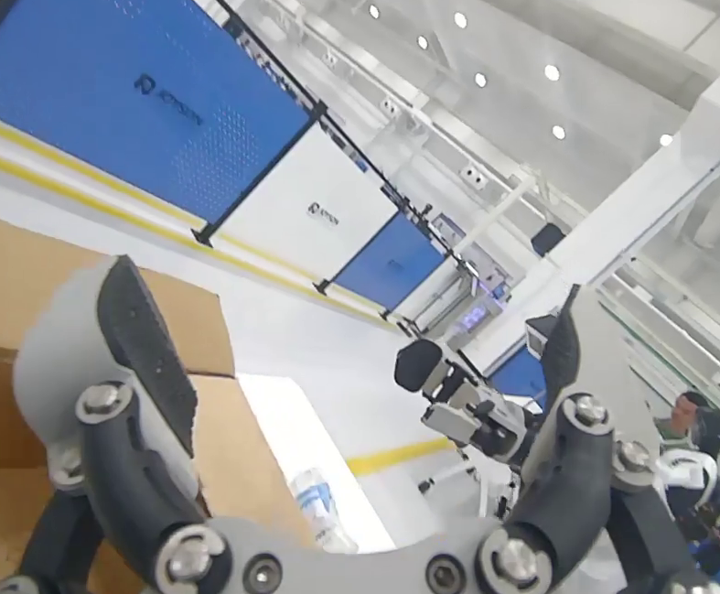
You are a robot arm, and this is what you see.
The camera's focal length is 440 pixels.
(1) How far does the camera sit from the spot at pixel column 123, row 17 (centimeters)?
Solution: It's roughly 166.4 cm from the lens.
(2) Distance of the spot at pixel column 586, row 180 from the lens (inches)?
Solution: 246.3 in.
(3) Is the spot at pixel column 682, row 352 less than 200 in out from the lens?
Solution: No
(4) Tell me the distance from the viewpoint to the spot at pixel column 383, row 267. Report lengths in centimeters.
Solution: Somewhere near 410.0 cm.
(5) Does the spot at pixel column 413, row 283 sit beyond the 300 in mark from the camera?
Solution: No
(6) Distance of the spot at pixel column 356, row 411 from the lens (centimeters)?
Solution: Approximately 281.6 cm.
